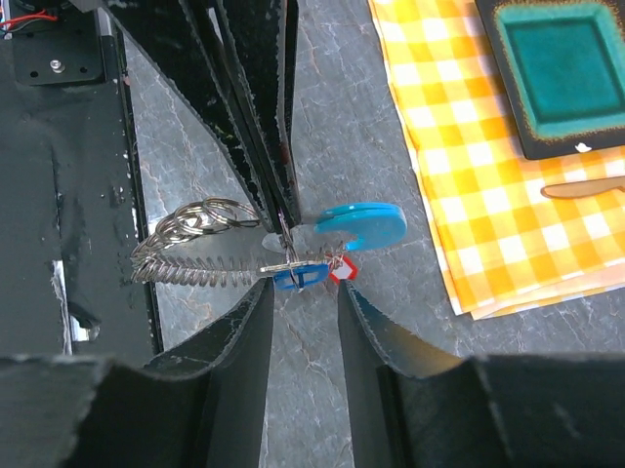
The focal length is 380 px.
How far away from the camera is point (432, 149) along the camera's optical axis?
0.380m

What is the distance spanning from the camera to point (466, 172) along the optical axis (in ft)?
1.248

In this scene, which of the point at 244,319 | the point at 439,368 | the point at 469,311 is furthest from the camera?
the point at 469,311

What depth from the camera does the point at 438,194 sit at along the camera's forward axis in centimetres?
37.0

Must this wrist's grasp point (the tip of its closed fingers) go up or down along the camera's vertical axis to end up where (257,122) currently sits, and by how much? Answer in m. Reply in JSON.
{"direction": "up", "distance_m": 0.050}

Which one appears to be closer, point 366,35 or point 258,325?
point 258,325

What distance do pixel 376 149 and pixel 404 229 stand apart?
22.0 centimetres

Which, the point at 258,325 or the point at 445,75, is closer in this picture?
the point at 258,325

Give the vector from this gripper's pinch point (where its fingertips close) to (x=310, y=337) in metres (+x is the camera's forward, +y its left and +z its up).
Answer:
(0.179, -0.001, -0.068)

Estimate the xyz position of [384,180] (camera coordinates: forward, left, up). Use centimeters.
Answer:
(37.0, -7.1, 5.2)

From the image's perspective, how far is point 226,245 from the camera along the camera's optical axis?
5.44 inches

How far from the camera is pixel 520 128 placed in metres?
0.385

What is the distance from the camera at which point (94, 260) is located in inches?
12.32

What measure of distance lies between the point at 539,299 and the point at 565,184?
0.129 metres

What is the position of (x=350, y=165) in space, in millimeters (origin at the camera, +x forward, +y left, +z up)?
(368, -38, 67)

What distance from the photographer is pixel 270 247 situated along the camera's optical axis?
138 millimetres

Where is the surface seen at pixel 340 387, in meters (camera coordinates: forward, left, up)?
(0.323, -0.025, -0.130)

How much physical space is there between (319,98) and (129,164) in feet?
0.621

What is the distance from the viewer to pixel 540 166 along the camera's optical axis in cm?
39.8

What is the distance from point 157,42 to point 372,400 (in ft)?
0.279

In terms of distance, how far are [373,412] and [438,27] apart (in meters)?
0.450

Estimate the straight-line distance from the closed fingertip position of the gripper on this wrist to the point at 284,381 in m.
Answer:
0.198

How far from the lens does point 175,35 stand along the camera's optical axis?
80mm

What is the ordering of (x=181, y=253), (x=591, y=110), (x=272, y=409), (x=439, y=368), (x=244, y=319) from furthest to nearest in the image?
(x=591, y=110), (x=272, y=409), (x=181, y=253), (x=244, y=319), (x=439, y=368)

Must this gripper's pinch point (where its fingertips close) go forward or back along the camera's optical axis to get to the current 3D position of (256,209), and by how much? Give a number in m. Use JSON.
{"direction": "back", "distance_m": 0.030}

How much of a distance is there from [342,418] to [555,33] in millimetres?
470

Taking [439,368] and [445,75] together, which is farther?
[445,75]
